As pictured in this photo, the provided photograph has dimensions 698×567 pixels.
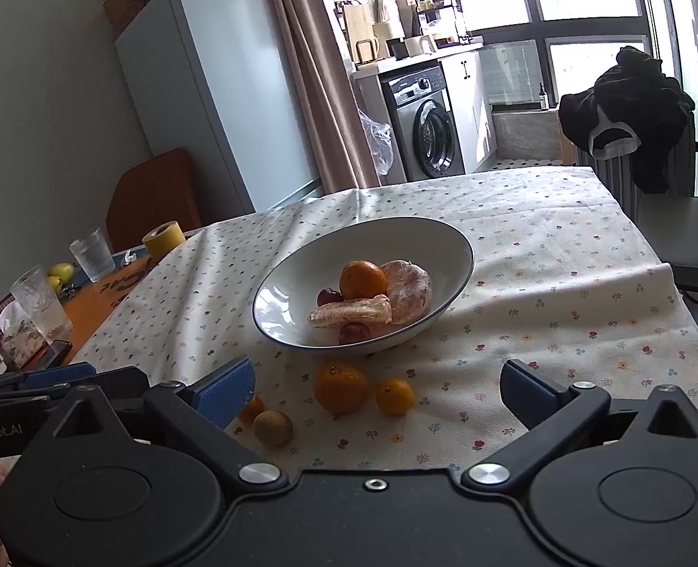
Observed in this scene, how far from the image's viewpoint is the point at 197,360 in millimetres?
379

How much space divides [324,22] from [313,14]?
0.177 ft

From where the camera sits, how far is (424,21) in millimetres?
2434

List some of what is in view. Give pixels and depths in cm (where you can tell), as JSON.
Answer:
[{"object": "brownish kiwi-like fruit", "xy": [273, 427], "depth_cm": 25.6}, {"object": "bowl", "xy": [281, 325]}]

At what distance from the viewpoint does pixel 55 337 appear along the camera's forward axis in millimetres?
530

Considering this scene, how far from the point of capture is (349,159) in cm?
141.7

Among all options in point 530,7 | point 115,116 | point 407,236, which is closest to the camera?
point 407,236

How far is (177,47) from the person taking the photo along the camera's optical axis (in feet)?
3.180

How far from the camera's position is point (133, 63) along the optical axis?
1138 millimetres

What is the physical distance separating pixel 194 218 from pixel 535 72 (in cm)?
254.9

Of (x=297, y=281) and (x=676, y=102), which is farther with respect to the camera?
(x=676, y=102)

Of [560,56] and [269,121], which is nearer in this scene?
[269,121]

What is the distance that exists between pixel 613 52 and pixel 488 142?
118.7cm

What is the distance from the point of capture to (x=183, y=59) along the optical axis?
0.987 m

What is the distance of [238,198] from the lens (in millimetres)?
1204

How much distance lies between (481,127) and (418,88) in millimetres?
874

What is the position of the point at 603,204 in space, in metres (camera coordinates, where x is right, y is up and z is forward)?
(0.307, 0.094, 0.394)

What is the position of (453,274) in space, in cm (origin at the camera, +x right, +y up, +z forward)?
(9.1, 0.8, 33.4)
